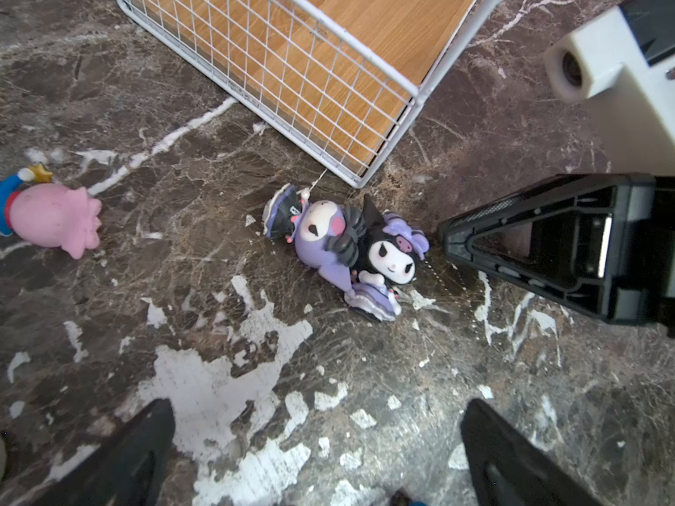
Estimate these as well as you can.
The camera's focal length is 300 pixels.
If the purple figurine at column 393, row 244 is dragged toward the pink tiny toy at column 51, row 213, which side of the purple figurine trails, left or right?
right

If this photo were cut into a left photo and a right photo, which one, left or right, would the pink tiny toy mostly fit into?
left

